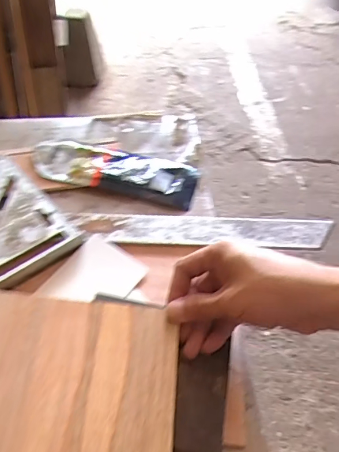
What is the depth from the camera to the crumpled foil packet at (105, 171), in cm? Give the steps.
Opposite edges: (32, 152), (195, 190)
Actual size across the line of sight ≈ 20.4 cm
Apparent size = sqrt((195 - 32)^2 + (190 - 152)^2) = 167 px
Focal length ≈ 420 px
Depth = focal length * actual size / apparent size = 420 * 20.4 / 167 = 51.3 cm
